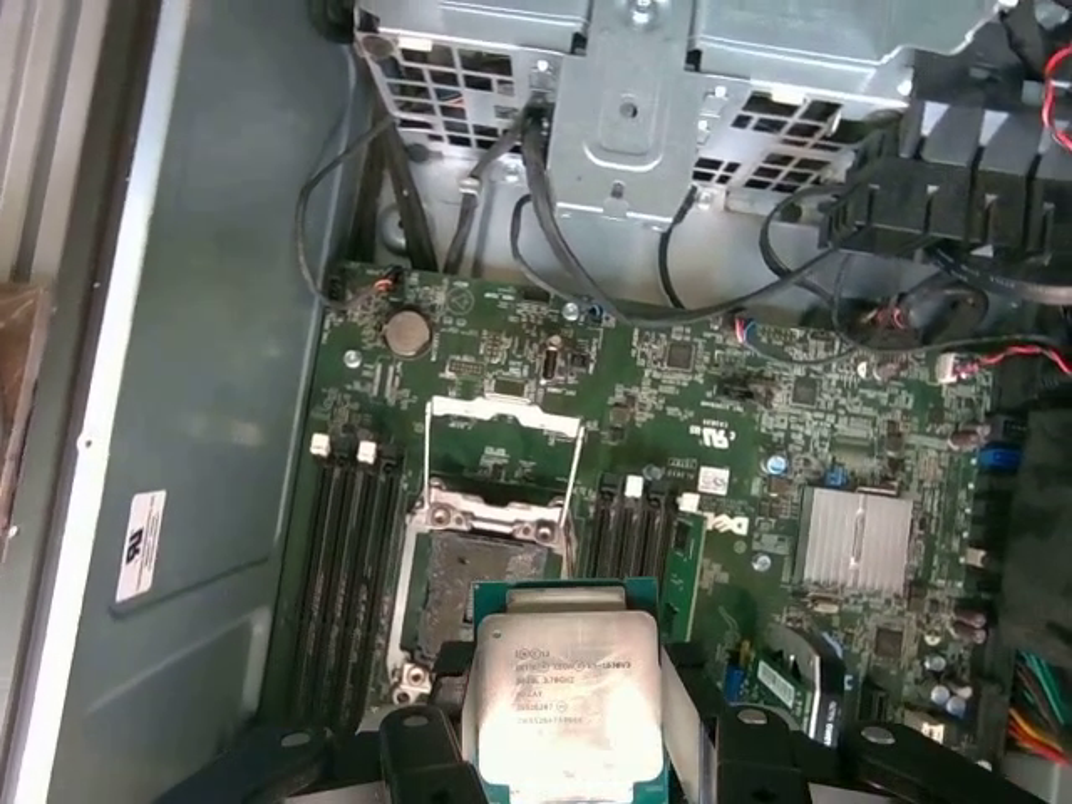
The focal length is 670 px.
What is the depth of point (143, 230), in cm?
15.3
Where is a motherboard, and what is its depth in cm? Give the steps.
Position in the image: (499, 434)
Edges: (294, 490), (969, 570)
Size in pixels = sqrt((969 - 294)**2 + (570 - 490)**2) = 680 px
Real size ~ 30.4 cm
Distance from the camera = focal length * real size / size in pixels = 670 * 30.4 / 680 = 30.0 cm
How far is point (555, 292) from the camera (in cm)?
28.9
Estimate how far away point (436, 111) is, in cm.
28.1
